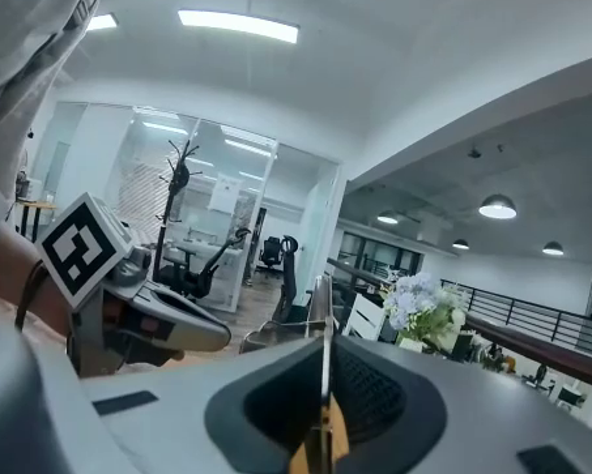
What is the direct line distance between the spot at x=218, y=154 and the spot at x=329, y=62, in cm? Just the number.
183.6
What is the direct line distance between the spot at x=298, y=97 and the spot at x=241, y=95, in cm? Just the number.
78.7
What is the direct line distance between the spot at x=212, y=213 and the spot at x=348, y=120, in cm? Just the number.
225.2
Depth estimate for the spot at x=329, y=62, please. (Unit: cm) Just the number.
196.1
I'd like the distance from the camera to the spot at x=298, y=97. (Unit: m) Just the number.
2.452
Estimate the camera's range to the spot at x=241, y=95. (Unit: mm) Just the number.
2351
